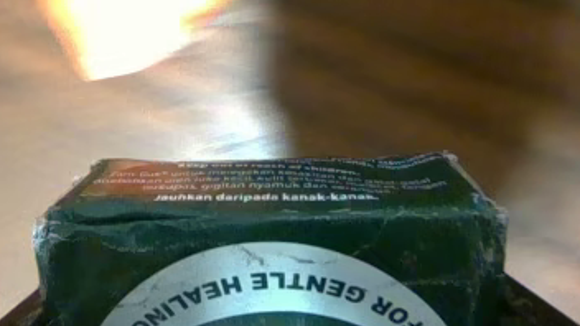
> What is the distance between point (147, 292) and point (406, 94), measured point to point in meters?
0.072 meters.
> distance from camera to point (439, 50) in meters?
0.111 meters.
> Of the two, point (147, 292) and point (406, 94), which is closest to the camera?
Point (147, 292).
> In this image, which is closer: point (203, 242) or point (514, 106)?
Point (203, 242).
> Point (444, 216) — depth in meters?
0.070 meters.
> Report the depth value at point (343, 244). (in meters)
0.069 meters.
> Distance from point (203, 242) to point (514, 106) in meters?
0.075 meters.
